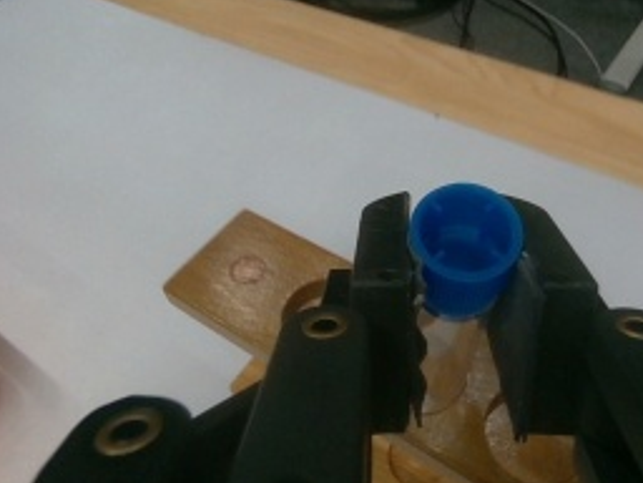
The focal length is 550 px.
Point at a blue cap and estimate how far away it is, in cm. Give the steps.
Pixel: (465, 235)
Endpoints: (465, 184), (465, 318)
Span in the image = 318 - 184 = 134 px
Actual span ≈ 2.1 cm
Depth = focal length * actual span / span in the image = 550 * 2.1 / 134 = 8.6 cm
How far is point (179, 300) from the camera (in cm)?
15.1
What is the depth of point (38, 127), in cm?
34.1
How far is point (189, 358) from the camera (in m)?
0.232
